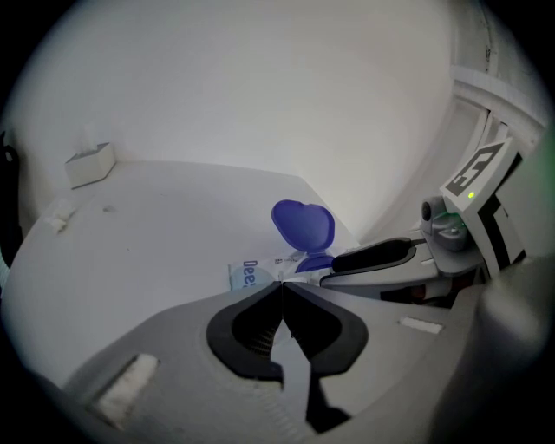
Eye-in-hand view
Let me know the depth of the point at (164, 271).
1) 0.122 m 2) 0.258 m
1
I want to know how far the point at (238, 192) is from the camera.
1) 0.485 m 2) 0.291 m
2
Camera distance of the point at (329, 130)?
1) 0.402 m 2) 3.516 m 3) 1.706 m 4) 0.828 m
1
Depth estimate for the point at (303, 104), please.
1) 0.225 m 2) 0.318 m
2
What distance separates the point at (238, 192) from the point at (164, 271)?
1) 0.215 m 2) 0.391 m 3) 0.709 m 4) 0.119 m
1
